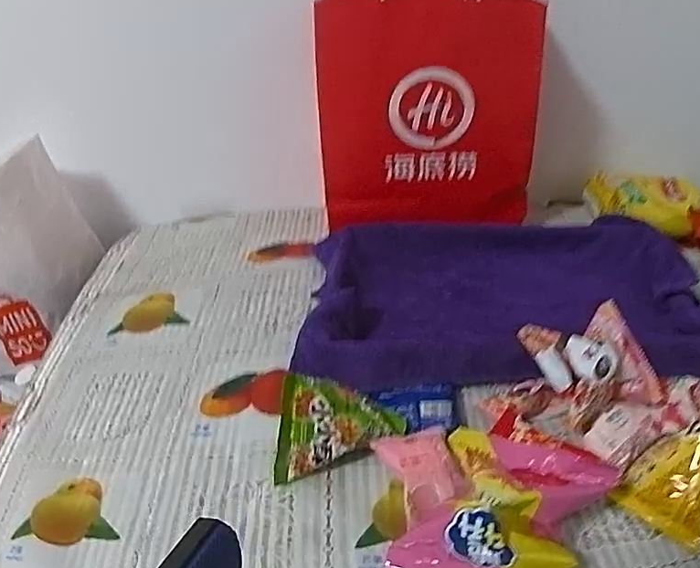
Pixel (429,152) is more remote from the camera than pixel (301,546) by 10.6 inches.
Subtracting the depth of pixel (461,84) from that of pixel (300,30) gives 3.1 inches.
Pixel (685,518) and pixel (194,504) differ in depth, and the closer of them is pixel (685,518).
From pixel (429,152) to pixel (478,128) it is 2.2 inches.
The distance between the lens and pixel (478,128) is 21.7 inches.
